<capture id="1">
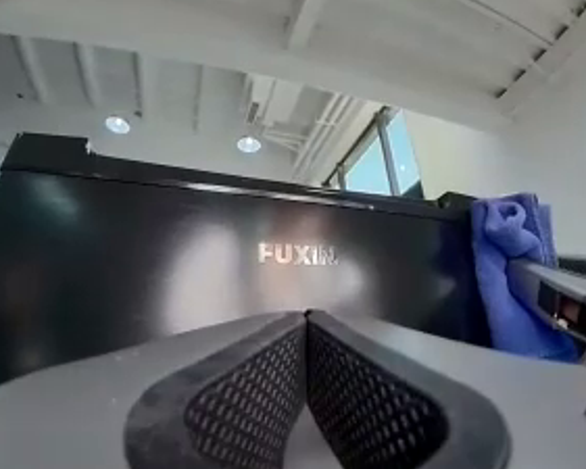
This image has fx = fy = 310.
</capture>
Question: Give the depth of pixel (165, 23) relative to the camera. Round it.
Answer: Around 152 centimeters.

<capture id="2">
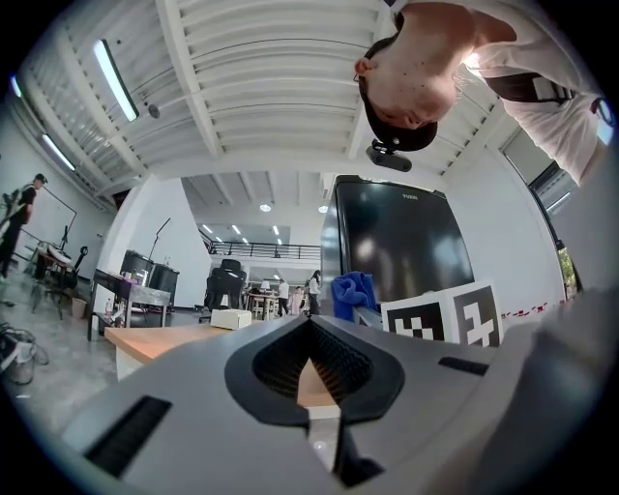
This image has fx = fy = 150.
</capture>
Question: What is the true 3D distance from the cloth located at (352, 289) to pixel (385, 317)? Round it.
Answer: Around 10 centimeters.

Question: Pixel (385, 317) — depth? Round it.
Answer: Around 13 centimeters.

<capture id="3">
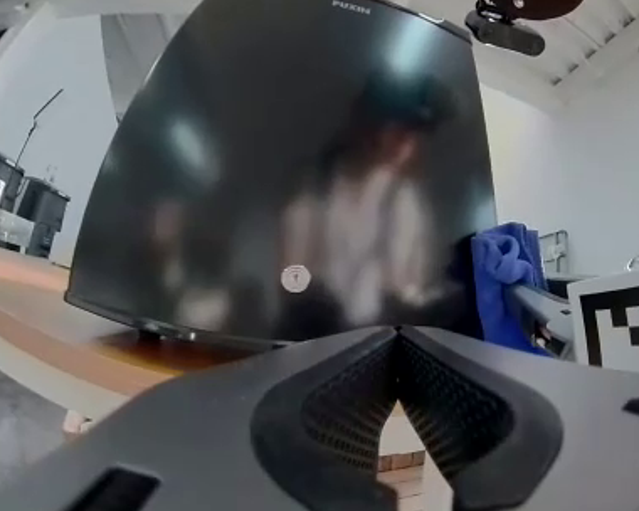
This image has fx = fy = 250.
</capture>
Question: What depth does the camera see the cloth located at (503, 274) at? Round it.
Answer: Around 19 centimeters.

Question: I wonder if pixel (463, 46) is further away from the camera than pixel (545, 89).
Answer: No.

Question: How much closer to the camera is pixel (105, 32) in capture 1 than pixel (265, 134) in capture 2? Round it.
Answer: 26 centimeters.

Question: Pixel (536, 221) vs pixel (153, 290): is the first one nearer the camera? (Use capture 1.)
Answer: No.

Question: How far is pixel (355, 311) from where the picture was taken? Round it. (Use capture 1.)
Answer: Around 21 centimeters.

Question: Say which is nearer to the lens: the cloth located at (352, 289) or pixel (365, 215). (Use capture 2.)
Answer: The cloth located at (352, 289).

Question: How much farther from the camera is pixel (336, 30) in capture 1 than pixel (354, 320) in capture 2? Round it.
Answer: 156 centimeters.

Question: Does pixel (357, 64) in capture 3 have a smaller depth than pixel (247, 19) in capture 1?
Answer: Yes.

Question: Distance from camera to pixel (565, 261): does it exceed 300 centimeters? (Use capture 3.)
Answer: No.

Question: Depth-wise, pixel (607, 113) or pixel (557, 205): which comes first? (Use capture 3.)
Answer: Pixel (607, 113).

